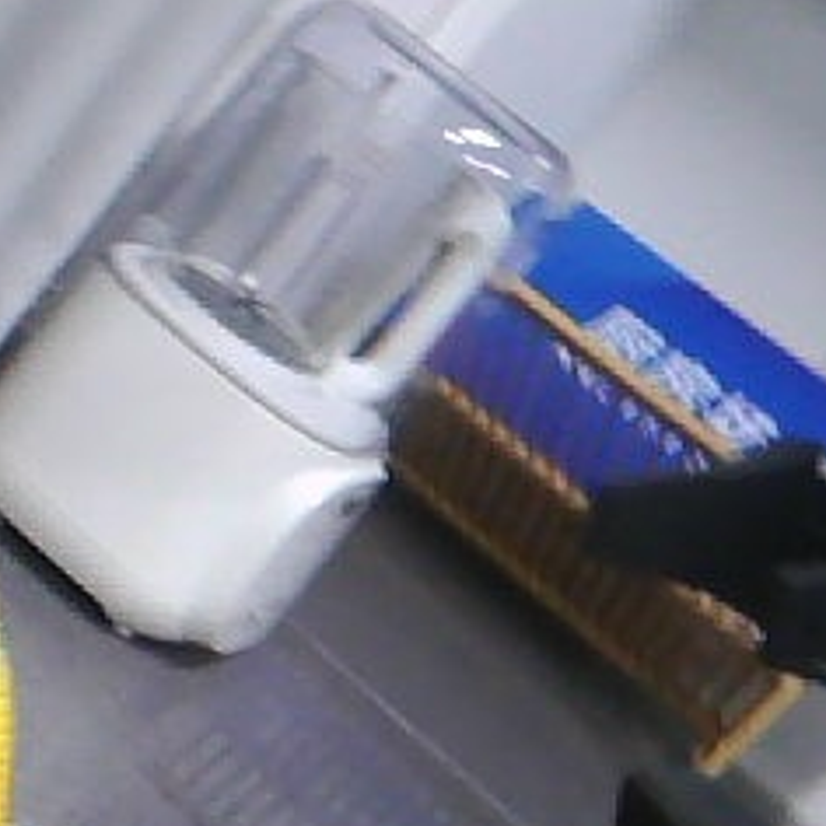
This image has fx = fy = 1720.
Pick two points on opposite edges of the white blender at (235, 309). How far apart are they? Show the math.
Real span ≈ 21.0 cm
Edges: (108, 213), (385, 421)
Span in the image = sqrt((385 - 108)^2 + (421 - 213)^2) = 346 px
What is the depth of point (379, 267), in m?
1.00
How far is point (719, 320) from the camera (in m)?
1.61
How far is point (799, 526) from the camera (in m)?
0.46
